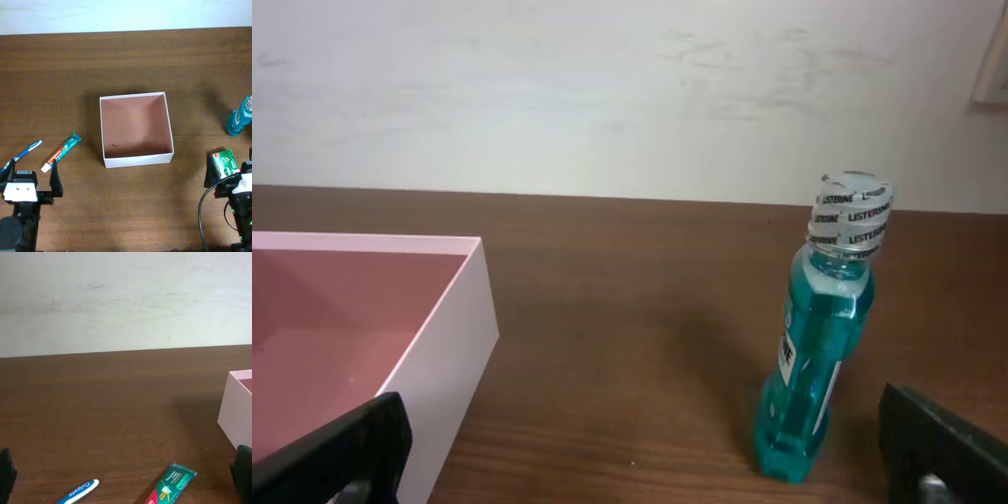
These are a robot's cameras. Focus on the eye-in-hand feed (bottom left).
Q: For alignment with the toothpaste tube at pixel [170, 485], how should the TCP move across and up or down in its own frame?
A: Right 5.2 cm and down 14.8 cm.
Q: What does the arm have to do, in the gripper's frame, to bring its fingertips to the blue-white toothbrush at pixel [78, 492]?
A: Left 5.1 cm, down 15.6 cm and forward 10.2 cm.
Q: how far forward along the gripper's pointing direction is the toothpaste tube at pixel [170, 485] relative to the finger tips
A: Around 10.5 cm.
